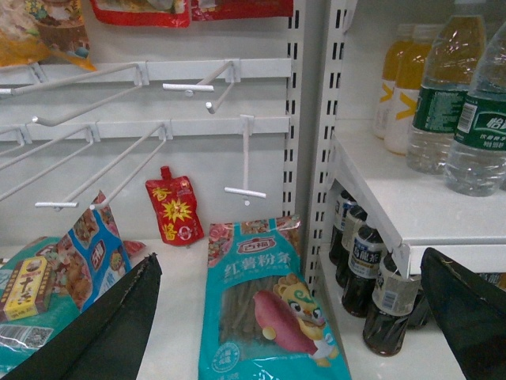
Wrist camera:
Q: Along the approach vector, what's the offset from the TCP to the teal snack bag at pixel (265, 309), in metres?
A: That'd be 0.251 m.
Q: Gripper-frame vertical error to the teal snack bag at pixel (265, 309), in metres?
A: Go 0.318 m down.
